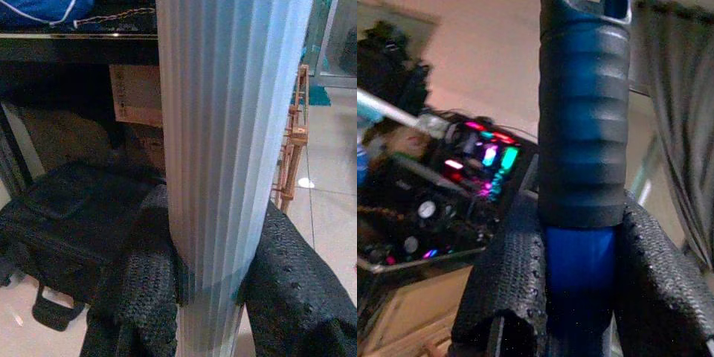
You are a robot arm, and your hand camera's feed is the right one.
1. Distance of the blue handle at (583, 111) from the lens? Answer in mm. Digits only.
65
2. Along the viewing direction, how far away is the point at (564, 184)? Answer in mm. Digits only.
68
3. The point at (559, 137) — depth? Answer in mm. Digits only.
68
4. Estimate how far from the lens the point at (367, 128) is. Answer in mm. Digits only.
1191
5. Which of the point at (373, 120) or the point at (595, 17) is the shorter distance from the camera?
point at (595, 17)
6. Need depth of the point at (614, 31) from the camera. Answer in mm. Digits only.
66
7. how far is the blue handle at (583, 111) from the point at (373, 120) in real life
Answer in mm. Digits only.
1240
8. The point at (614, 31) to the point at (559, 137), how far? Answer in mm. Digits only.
27
